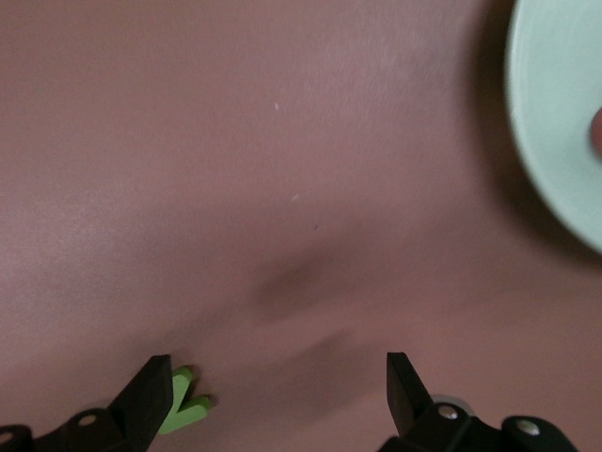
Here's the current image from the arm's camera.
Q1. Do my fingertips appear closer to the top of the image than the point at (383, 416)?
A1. yes

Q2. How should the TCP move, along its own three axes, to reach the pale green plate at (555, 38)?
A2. 12.9cm right, 14.7cm up and 2.0cm forward

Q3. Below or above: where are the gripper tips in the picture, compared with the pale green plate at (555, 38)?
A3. below

